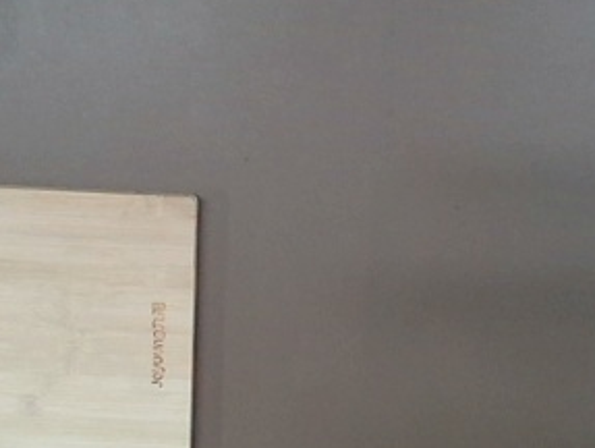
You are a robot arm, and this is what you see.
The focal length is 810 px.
> How far off is the spot at pixel (108, 330) from the spot at pixel (575, 357) in m? A rough figure will do. Return JSON.
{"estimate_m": 0.37}
> From this vantage point, how far off is the spot at pixel (382, 397) in m? A rough figure will do. Return JSON.
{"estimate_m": 0.66}
> Tell me how far into the scene the spot at pixel (548, 312) sits, measured from the camera. Answer in m. A rough figure will do. Return JSON.
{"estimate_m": 0.64}
> Need depth of the spot at pixel (496, 407) from the camera. Answer in m. A rough figure will do. Return JSON.
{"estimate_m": 0.66}
> distance from camera to the spot at pixel (540, 144) in m? A rough figure will do. Return JSON.
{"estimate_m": 0.62}
> How far from the camera would you say the spot at pixel (423, 189) is in m? A rough figure will do. Return JSON.
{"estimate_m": 0.62}
> Distance between the spot at pixel (382, 397) and the spot at pixel (496, 407) please
Answer in m. A rough figure will do. Return JSON.
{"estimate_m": 0.09}
> Need depth of the spot at pixel (108, 330) from the camera. Answer in m. A rough figure will do. Return JSON.
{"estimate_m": 0.63}
